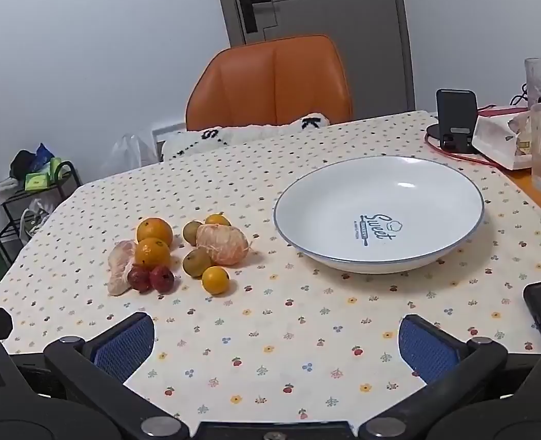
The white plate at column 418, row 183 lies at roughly 16.2 in from the camera.
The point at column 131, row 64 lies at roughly 68.2 in from the camera.
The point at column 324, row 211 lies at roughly 16.6 in from the camera.
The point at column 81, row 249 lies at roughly 19.0 in from the camera.
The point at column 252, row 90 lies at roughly 39.9 in from the camera.
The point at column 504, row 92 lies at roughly 41.7 in from the camera.
